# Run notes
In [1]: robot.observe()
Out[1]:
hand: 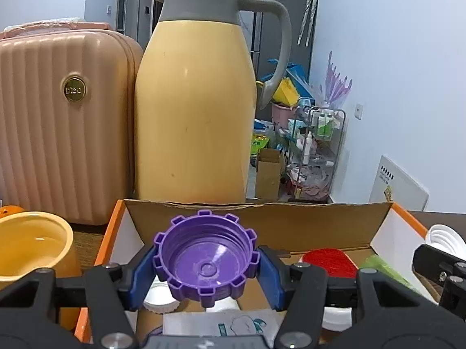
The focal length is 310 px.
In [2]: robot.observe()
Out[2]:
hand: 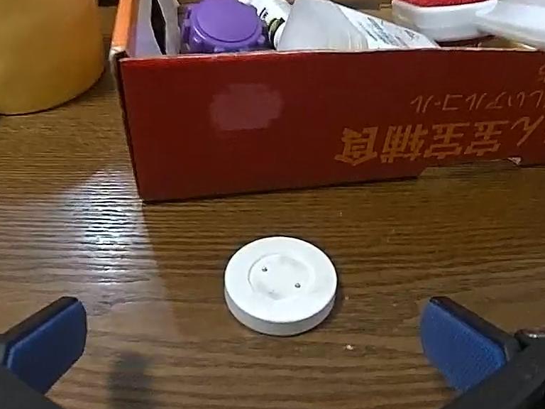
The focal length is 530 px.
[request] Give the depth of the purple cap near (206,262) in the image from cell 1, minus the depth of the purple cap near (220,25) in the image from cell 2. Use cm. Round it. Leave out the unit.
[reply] -17
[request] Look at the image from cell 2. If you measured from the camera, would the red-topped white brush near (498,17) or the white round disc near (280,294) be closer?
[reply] white round disc
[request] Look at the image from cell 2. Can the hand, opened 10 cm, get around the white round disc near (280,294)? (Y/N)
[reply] Y
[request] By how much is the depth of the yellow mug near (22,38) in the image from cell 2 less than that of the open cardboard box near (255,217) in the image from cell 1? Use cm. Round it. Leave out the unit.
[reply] 6
